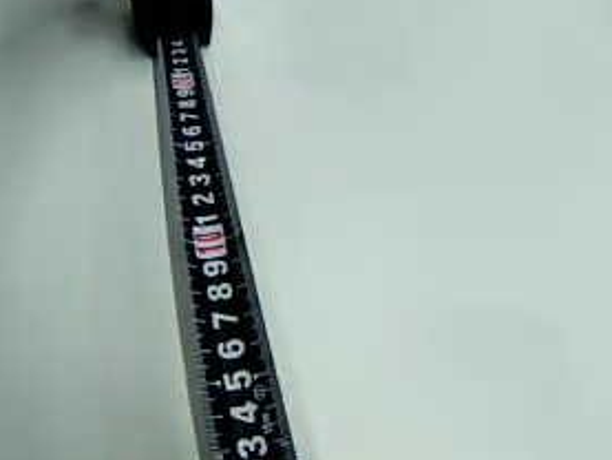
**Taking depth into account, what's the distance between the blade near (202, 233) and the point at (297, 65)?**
Looks like 12.6 cm.

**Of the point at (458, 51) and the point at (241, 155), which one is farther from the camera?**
That's the point at (458, 51).

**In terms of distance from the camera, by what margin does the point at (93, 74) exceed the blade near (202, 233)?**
by 7.5 cm

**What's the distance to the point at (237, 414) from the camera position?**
I'd estimate 12.5 cm.

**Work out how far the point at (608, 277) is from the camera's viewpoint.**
Estimated at 17.5 cm.

